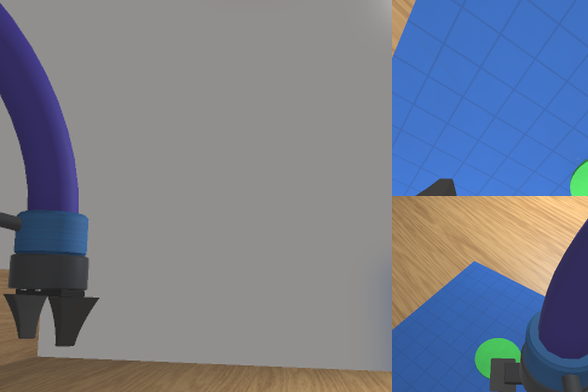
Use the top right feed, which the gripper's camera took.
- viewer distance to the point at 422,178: 32 cm.
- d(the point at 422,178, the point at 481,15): 19 cm.
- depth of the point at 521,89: 25 cm.
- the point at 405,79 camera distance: 27 cm.
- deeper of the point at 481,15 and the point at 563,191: The point at 563,191.
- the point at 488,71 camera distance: 25 cm.
